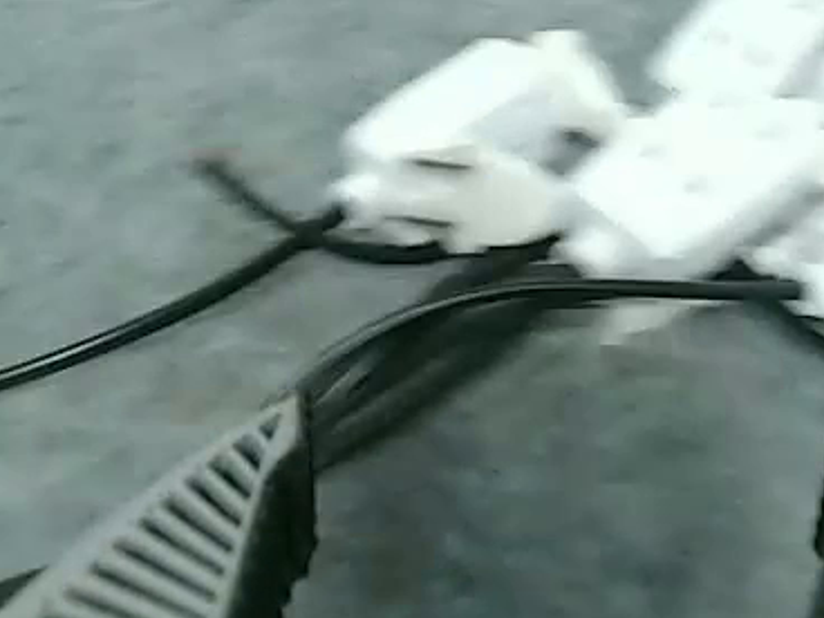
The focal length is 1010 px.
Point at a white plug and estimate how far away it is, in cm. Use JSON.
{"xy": [762, 23], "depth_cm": 21.1}
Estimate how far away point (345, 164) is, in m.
0.219
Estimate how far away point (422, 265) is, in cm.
20.3
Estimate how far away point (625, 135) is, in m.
0.197
